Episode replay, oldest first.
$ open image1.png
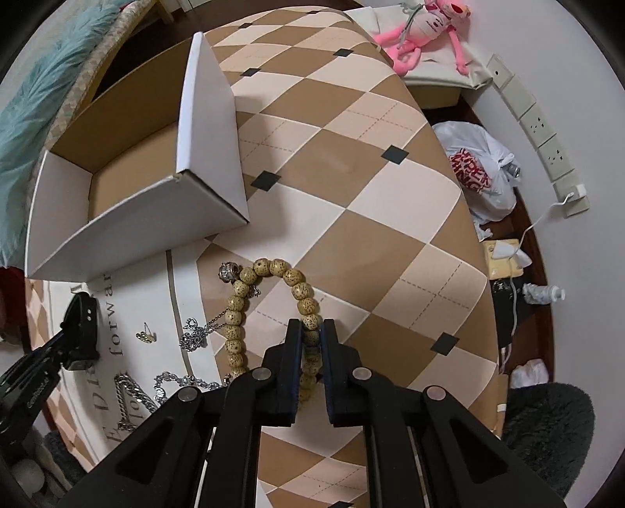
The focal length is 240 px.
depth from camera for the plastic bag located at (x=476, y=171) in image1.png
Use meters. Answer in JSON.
{"answer_m": 0.392}
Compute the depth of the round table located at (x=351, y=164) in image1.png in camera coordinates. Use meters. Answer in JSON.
{"answer_m": 0.138}
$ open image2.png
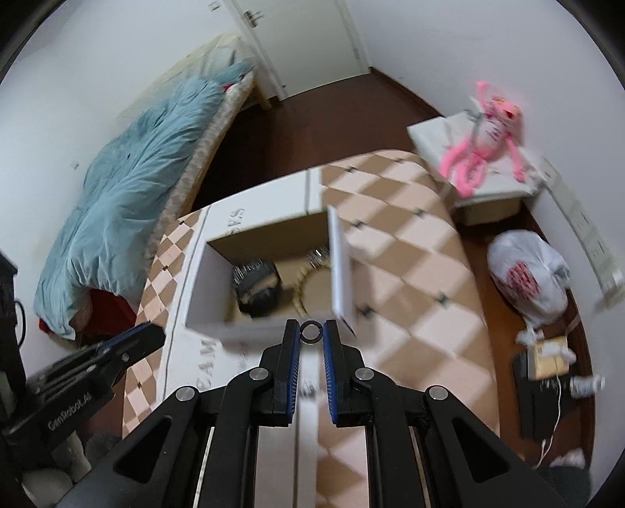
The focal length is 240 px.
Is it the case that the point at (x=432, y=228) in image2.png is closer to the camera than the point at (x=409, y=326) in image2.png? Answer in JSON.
{"answer": false}
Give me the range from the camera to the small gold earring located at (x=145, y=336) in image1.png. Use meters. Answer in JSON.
{"answer_m": 0.139}
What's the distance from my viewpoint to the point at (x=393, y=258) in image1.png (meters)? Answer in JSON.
{"answer_m": 0.130}
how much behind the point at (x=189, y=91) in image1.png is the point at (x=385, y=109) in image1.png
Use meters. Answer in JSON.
{"answer_m": 0.066}
